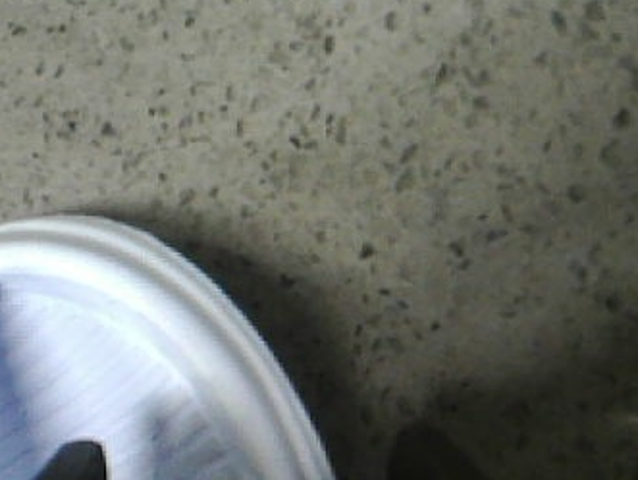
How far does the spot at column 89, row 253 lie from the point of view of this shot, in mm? 133 millimeters.
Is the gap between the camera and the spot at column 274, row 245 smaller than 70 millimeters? No.
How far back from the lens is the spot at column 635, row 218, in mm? 130 millimeters.
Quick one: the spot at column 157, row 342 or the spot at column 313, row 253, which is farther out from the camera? The spot at column 313, row 253.
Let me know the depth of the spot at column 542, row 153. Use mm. 136 millimeters.
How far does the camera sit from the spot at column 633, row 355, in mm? 127 millimeters.
